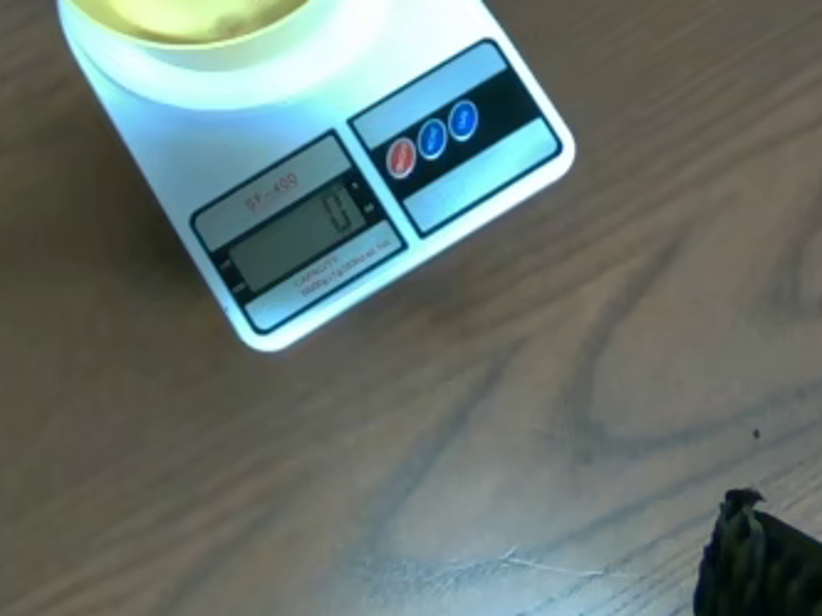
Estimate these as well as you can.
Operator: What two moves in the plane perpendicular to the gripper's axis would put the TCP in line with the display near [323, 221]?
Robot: Shift 0.1in left and 1.9in down.
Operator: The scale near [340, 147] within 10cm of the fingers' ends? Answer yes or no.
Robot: No
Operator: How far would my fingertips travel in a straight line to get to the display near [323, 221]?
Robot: 8.8in away.
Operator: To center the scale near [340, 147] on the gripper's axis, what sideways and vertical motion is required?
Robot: Go 0.1in right and 0.9in down.
